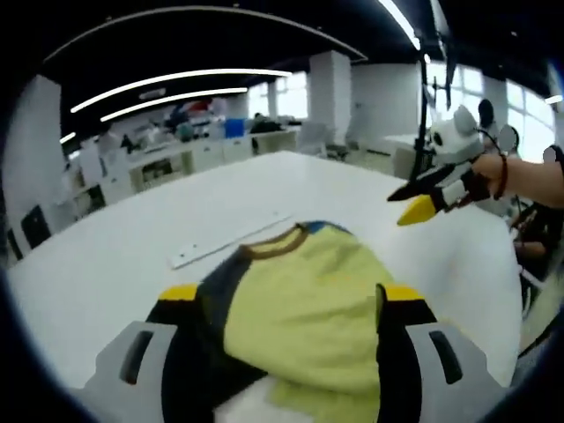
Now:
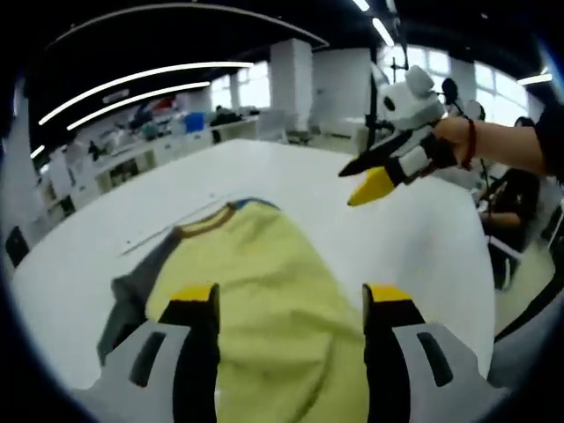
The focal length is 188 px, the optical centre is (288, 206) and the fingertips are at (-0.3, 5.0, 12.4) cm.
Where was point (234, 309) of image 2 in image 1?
[319, 341]
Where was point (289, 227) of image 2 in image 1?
[370, 257]
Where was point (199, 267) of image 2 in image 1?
[275, 294]
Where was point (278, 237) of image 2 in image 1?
[360, 267]
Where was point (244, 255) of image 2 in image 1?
[324, 284]
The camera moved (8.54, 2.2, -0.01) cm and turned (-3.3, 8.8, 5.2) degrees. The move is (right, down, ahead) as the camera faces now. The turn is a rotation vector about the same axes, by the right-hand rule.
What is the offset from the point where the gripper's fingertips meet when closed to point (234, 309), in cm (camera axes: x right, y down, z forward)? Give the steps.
Same point in image 1: (319, 341)
Lens distortion: too large to triangulate
Estimated depth ≈ 17.2 cm
Right of the camera ≈ -5.7 cm
Down from the camera ≈ 10.9 cm
From the fingertips = (right, down, depth) − fingertips = (-5.7, 10.9, 17.2) − (-0.3, 5.0, 12.4) = (-5.4, 5.9, 4.8) cm
Between the fingers? no
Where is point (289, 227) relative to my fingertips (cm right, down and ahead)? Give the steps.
Same point in image 1: (370, 257)
Lens distortion: too large to triangulate
Estimated depth ≈ 27.3 cm
Right of the camera = (x − centre x) × depth ÷ focal length = (289 − 288) × 27.3 ÷ 188 = 0.1 cm
Down from the camera = (y − centre y) × depth ÷ focal length = (227 − 206) × 27.3 ÷ 188 = 3.0 cm
From the fingertips = (right, down, depth) − fingertips = (0.1, 3.0, 27.3) − (-0.3, 5.0, 12.4) = (0.4, -2.0, 14.9) cm
Between the fingers? no
